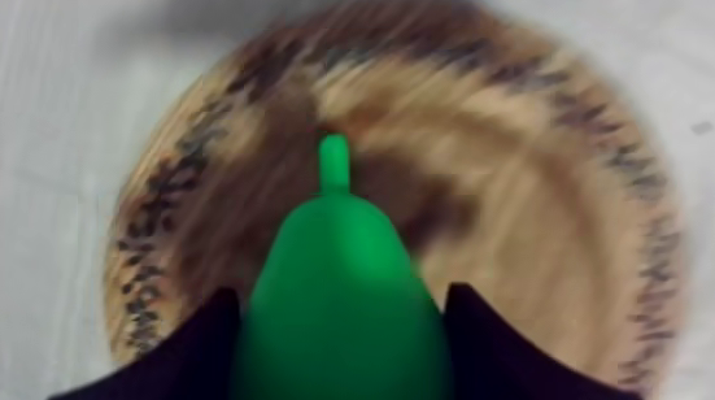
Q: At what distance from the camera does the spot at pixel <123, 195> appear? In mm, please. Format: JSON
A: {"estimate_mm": 231}
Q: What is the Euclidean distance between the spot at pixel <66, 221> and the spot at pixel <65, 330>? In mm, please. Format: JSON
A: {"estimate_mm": 65}
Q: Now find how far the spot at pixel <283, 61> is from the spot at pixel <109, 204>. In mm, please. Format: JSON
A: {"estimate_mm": 116}
